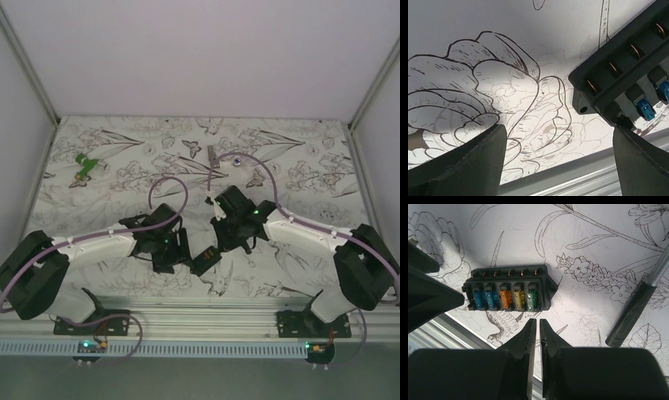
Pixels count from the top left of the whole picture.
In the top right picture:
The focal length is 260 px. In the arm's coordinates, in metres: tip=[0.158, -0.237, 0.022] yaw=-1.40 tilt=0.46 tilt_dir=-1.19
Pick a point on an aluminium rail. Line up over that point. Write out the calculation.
Aluminium rail: pixel (568, 195)
Where the gripper would land: (538, 108)
Offset right in the picture: about 0.023 m
Offset up in the picture: about -0.140 m
Picture right, in the arm's axes = (cos(yaw), sin(yaw)) = (cos(-1.40), sin(-1.40)) = (0.170, -0.985)
Picture up, in the arm's axes = (-sin(yaw), cos(yaw)) = (0.985, 0.170)
Move = offset right * picture right + offset up * picture up = 0.023 * (0.170, -0.985) + (-0.140) * (0.985, 0.170) = (-0.134, -0.046) m
New position = tip + move = (0.158, -0.237) + (-0.134, -0.046) = (0.024, -0.283) m
Distance to move = sqrt((-0.134)^2 + (-0.046)^2) = 0.142 m
Lined up before moving (within 0.02 m)? 0.142 >= 0.02, so no
